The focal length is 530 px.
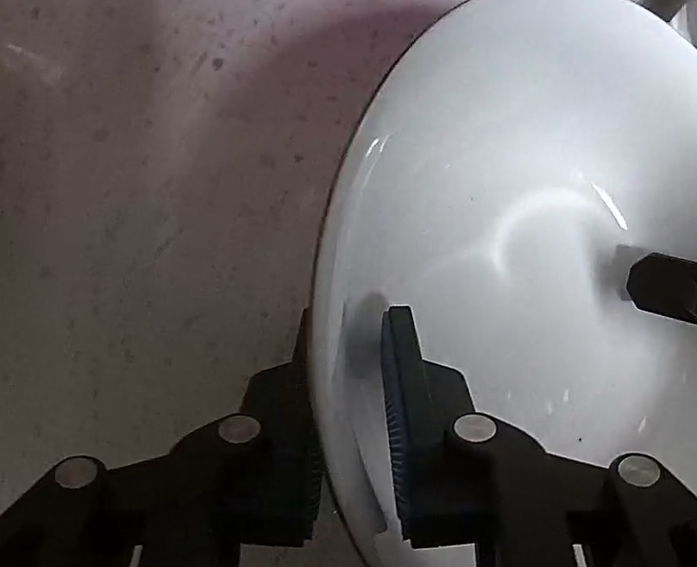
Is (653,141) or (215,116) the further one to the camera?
(653,141)

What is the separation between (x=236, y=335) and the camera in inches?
4.00

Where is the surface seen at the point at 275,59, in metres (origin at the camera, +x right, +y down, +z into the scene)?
(-0.016, -0.049, 0.109)

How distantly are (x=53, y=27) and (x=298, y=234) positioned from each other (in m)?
0.072

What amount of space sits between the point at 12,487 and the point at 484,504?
0.280 ft

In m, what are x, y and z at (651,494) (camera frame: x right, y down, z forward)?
(0.043, 0.033, 0.064)

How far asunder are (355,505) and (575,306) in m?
0.093

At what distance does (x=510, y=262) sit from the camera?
0.134 metres

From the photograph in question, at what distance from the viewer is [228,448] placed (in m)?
0.076

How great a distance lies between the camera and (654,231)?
15.1 centimetres

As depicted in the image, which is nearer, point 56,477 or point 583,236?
point 56,477

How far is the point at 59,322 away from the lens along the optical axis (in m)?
0.091

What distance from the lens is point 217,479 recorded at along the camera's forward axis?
0.070 m

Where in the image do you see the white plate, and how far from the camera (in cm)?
(555, 242), 14.0 cm

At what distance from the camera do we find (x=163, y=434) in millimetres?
95

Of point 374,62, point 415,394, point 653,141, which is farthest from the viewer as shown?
point 653,141

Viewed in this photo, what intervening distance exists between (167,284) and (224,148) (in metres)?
0.030

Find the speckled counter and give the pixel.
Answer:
(97, 86)

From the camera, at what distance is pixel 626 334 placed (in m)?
0.150
